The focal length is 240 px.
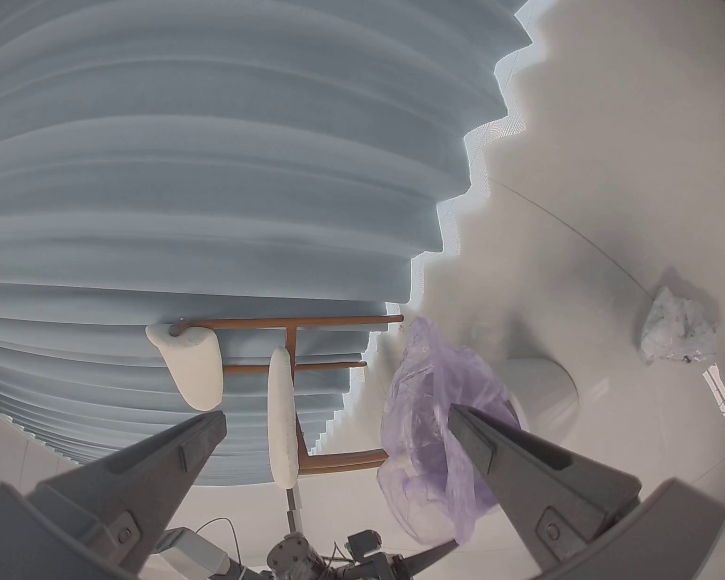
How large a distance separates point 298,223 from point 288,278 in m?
0.174

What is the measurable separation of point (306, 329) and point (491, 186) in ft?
2.125

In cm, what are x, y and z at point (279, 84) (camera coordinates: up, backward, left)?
(35.0, -32.3, 13.2)

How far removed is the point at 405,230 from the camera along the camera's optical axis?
601 millimetres

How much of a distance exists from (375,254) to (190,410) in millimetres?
1018

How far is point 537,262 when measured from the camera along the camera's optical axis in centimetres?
43.2

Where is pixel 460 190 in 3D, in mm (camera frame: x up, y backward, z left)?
(242, -557, -243)

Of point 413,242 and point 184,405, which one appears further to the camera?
point 184,405

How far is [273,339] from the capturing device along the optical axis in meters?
0.801

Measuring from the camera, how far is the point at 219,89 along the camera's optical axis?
0.284 metres

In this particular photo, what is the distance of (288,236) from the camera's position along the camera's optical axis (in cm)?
54.1

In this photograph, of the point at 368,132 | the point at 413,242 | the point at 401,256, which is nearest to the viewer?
the point at 368,132

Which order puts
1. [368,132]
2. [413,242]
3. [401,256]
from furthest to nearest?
[401,256] → [413,242] → [368,132]

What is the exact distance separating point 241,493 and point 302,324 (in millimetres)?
3393

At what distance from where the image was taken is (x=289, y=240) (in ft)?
1.862

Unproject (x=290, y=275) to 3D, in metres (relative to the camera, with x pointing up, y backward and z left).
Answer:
(0.038, -0.602, 0.184)

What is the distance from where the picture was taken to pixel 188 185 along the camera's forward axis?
1.239ft

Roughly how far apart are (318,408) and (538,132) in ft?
4.234

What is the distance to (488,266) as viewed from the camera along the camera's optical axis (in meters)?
0.540

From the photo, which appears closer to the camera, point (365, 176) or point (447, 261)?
point (365, 176)

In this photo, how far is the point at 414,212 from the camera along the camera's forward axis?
621 mm

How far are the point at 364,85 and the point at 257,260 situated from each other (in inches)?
17.61
